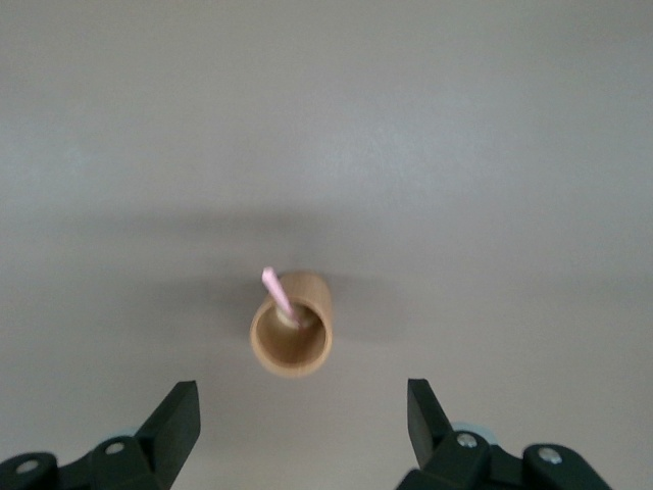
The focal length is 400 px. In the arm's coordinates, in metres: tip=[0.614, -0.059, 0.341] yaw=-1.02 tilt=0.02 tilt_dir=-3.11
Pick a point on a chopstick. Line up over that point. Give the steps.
Chopstick: pixel (278, 294)
Where the gripper would land: (320, 257)
Offset right in the picture ≈ -0.039 m
Offset up in the picture ≈ -0.015 m
Picture right, in the arm's axes = (cos(yaw), sin(yaw)) = (cos(-1.02), sin(-1.02)) = (0.523, -0.852)
Picture up, in the arm's axes = (-sin(yaw), cos(yaw)) = (0.852, 0.523)
Move = offset right × picture right + offset up × picture up = -0.039 × (0.523, -0.852) + (-0.015) × (0.852, 0.523) = (-0.033, 0.025) m
New position = tip + move = (0.614, -0.059) + (-0.033, 0.025) = (0.581, -0.034) m
Distance to move = √((-0.033)² + 0.025²) = 0.041 m
Lined up before the move (within 0.02 m)? 0.041 ≥ 0.02, so no
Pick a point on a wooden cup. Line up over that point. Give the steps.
Wooden cup: pixel (288, 327)
Where the gripper would land: (320, 257)
Offset right in the picture ≈ -0.043 m
Offset up in the picture ≈ -0.086 m
Picture right, in the arm's axes = (cos(yaw), sin(yaw)) = (cos(-1.02), sin(-1.02)) = (0.523, -0.852)
Picture up, in the arm's axes = (-sin(yaw), cos(yaw)) = (0.852, 0.523)
Move = offset right × picture right + offset up × picture up = -0.043 × (0.523, -0.852) + (-0.086) × (0.852, 0.523) = (-0.096, -0.008) m
New position = tip + move = (0.614, -0.059) + (-0.096, -0.008) = (0.518, -0.067) m
Distance to move = √((-0.096)² + (-0.008)²) = 0.096 m
Lined up before the move (within 0.02 m)? 0.096 ≥ 0.02, so no
